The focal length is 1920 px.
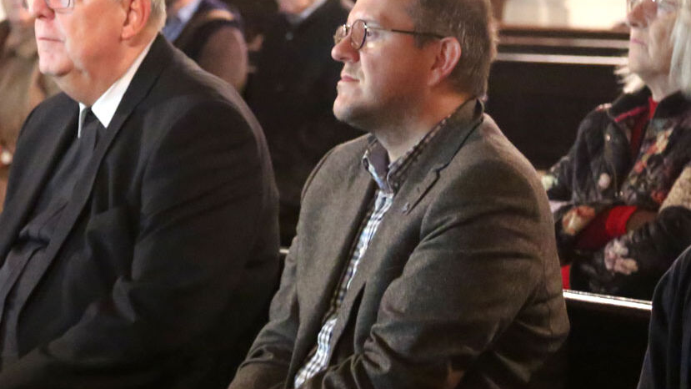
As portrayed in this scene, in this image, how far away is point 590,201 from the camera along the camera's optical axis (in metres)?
3.81

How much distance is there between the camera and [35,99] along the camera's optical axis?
545cm

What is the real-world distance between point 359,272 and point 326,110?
3.07 metres

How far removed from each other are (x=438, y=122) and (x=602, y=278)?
867 millimetres

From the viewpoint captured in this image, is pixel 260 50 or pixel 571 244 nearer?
pixel 571 244

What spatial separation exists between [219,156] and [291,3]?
117 inches

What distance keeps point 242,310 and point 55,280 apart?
13.4 inches

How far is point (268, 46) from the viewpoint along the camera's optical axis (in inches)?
248

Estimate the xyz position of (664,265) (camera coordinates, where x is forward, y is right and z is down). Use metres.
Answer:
(3.48, 0.57, 0.13)

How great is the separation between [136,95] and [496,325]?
3.15 ft

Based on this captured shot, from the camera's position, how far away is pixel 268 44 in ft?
20.6

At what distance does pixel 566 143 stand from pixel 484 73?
403cm

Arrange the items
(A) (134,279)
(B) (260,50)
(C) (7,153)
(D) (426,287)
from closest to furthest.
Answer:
1. (D) (426,287)
2. (A) (134,279)
3. (C) (7,153)
4. (B) (260,50)

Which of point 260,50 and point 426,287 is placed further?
point 260,50

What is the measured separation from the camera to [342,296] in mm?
2954

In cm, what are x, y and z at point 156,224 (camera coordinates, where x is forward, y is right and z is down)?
(329, -32, 5)

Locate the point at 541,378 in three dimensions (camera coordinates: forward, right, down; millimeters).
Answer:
(2887, 290, 273)

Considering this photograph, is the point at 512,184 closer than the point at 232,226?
Yes

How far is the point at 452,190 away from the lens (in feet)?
9.09

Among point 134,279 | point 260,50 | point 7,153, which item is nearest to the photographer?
point 134,279

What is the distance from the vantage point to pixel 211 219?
3.30 m

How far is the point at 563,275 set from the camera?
12.4 feet

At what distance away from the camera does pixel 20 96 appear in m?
5.47
